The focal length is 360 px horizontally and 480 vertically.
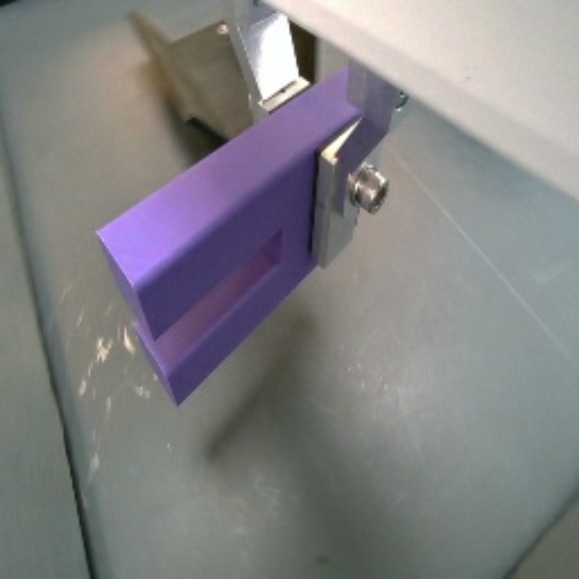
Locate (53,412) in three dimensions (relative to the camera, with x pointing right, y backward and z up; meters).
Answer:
(-0.117, -0.178, -0.046)

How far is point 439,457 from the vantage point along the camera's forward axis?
0.579 ft

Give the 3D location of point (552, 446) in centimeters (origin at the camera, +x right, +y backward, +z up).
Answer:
(13.6, -17.7, -5.9)

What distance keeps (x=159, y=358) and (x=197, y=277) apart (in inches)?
1.46

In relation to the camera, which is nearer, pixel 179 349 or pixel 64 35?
pixel 179 349

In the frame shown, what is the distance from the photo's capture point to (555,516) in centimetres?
16.5

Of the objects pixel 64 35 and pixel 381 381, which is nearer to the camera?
pixel 381 381

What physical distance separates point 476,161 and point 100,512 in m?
0.290

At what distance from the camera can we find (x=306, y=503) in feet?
0.556

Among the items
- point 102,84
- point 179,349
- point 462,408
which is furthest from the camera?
point 102,84

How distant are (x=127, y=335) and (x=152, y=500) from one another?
0.238 feet

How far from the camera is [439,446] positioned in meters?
0.179

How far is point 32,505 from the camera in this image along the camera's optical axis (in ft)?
0.498

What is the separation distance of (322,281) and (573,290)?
0.152 m

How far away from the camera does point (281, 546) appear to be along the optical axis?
162 millimetres

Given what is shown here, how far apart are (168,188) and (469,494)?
0.556ft

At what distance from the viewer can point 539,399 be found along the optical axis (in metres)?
0.187

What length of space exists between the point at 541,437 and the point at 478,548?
57 mm

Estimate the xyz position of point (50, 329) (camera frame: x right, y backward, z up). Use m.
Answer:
(-0.139, -0.210, -0.017)

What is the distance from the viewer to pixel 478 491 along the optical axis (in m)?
0.170

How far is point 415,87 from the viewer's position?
6.7 cm

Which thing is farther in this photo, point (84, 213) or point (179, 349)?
point (84, 213)

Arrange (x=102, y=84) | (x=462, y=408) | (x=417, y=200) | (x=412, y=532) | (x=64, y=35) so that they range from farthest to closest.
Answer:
1. (x=64, y=35)
2. (x=102, y=84)
3. (x=417, y=200)
4. (x=462, y=408)
5. (x=412, y=532)
